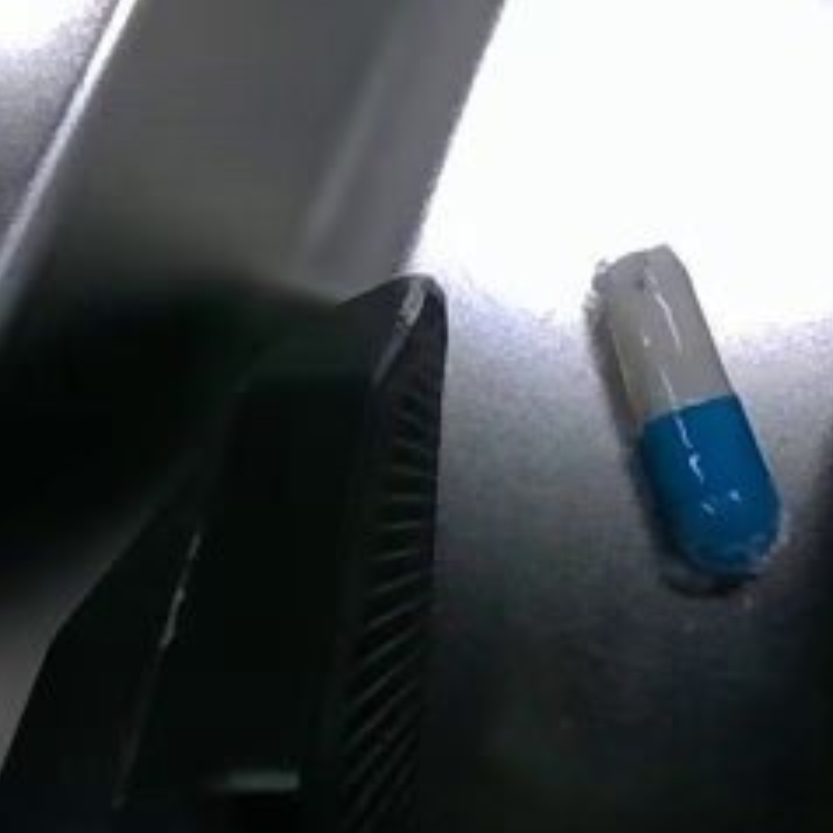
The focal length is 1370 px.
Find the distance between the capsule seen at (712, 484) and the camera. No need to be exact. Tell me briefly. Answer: The estimated depth of the capsule seen at (712, 484) from the camera is 10 cm.
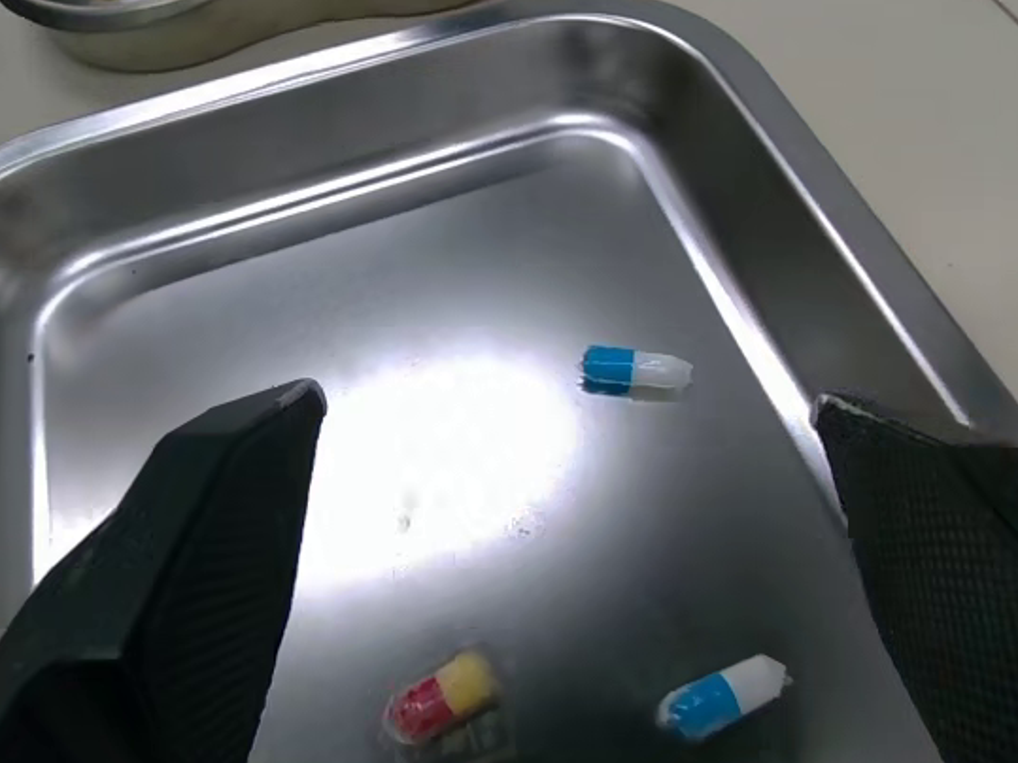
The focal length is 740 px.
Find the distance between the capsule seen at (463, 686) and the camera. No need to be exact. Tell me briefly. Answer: The estimated depth of the capsule seen at (463, 686) from the camera is 14 cm.
